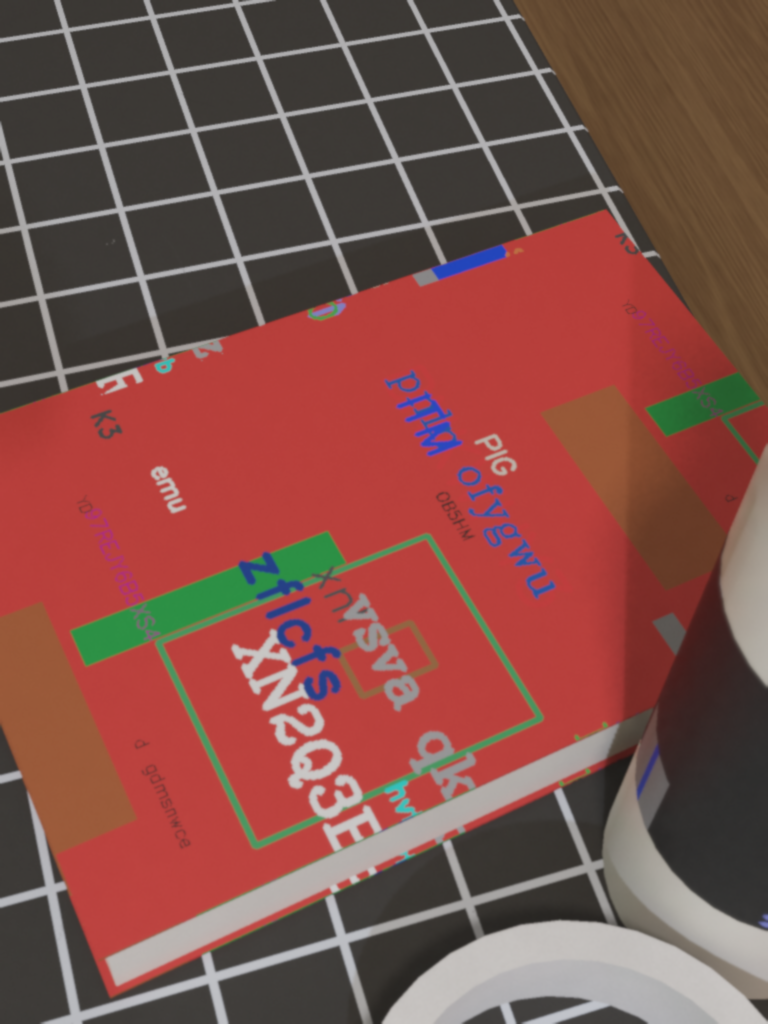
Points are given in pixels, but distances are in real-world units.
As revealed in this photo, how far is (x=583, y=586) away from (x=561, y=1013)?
0.095m

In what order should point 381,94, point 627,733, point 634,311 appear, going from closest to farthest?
point 627,733, point 634,311, point 381,94

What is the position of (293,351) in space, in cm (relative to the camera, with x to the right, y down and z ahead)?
(-2.3, -4.2, 38.8)

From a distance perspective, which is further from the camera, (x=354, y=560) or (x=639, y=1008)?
(x=354, y=560)

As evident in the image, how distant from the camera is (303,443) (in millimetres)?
371

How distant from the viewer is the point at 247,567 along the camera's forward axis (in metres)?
0.349

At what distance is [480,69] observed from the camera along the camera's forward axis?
49.5 cm

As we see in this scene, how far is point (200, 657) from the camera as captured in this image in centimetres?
33.5

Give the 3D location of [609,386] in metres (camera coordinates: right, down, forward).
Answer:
(0.058, -0.032, 0.387)

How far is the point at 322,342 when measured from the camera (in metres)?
0.390

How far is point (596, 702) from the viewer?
334 millimetres

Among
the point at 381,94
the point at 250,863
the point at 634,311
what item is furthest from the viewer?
the point at 381,94

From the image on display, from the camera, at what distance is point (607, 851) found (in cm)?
33.4

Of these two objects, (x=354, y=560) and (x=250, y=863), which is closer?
(x=250, y=863)

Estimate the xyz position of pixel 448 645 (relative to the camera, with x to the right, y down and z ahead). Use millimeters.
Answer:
(15, 30, 340)

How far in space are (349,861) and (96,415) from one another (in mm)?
128

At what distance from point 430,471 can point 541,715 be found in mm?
70

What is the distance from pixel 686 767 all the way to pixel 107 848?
0.394 ft

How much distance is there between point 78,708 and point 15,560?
42mm

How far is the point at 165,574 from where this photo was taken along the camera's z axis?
1.139 ft

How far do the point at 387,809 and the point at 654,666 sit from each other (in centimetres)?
7.1

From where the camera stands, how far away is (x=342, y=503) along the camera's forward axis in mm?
361
